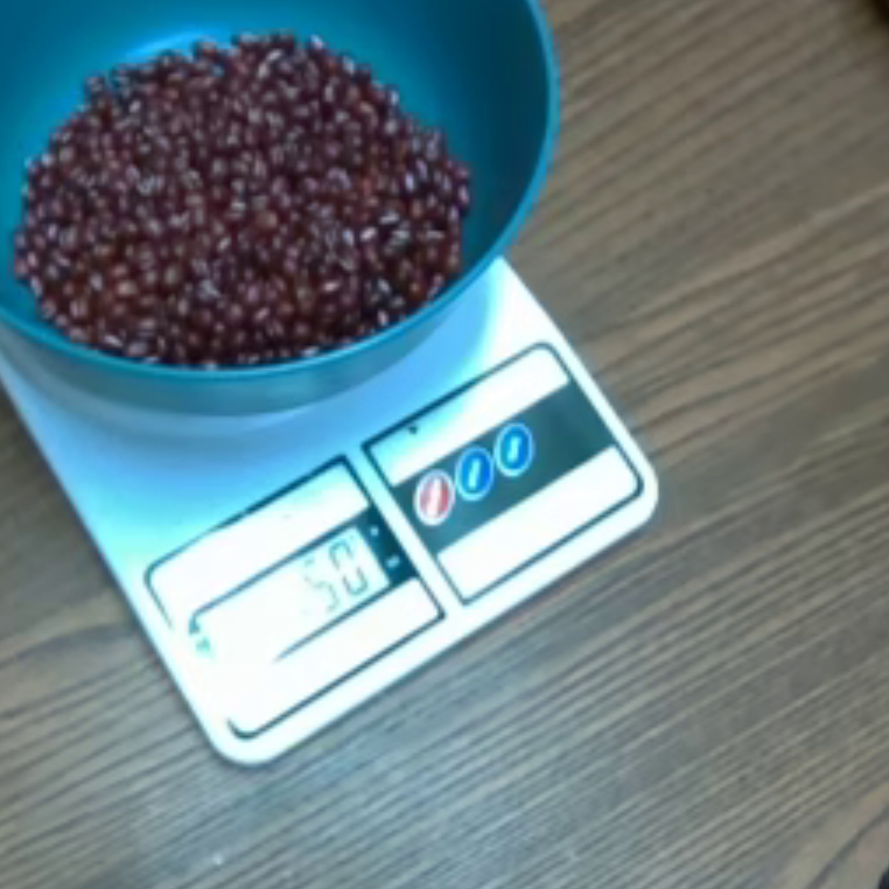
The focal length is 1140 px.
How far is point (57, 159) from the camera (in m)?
0.34
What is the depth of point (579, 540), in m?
0.34
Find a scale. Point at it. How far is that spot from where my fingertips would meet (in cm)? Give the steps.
Where the fingertips would meet: pixel (344, 888), depth ≈ 9.5 cm
Scale: pixel (323, 533), depth ≈ 32.7 cm
Ahead = object depth − fingertip depth = 32.7 − 9.5 = 23.2 cm
Right of the fingertips ≈ -0.8 cm
Down from the fingertips ≈ -2.0 cm
Straight-line distance = √(ahead² + right² + down²) = √(23.2² + (-0.8)² + (-2.0)²) = 23.3 cm
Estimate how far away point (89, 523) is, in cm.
32.4
